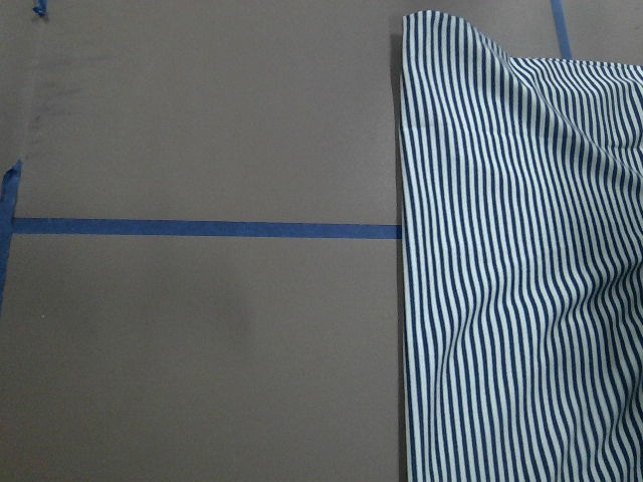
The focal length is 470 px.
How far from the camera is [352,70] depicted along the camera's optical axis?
1.130 ft

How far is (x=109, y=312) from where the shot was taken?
0.278 m

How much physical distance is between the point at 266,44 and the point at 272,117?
0.059 meters

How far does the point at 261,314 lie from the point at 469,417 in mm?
144

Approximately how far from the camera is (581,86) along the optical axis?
1.198ft

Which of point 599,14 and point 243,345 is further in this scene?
point 599,14

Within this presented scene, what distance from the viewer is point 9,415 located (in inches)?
10.11

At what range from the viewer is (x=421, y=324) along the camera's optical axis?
0.989 ft

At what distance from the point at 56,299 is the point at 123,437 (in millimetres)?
89

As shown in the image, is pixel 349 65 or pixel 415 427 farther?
pixel 349 65

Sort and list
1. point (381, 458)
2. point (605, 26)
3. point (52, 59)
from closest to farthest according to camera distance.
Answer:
point (381, 458) < point (52, 59) < point (605, 26)

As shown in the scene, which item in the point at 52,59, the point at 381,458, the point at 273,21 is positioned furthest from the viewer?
the point at 273,21

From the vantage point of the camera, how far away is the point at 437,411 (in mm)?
290

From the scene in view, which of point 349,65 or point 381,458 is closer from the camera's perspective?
point 381,458

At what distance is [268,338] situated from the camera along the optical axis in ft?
0.942

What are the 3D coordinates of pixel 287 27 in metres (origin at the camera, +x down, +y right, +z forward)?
(-0.160, -0.025, 0.346)

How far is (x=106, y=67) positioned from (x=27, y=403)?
0.713ft

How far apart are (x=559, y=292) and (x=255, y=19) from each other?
29.0 cm

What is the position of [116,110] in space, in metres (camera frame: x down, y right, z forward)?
(-0.088, -0.137, 0.310)

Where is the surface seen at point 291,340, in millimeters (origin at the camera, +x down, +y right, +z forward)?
(60, -19, 289)

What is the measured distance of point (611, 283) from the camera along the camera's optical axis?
326 mm

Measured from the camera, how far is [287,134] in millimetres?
324

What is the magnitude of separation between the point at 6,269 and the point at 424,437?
0.884 feet
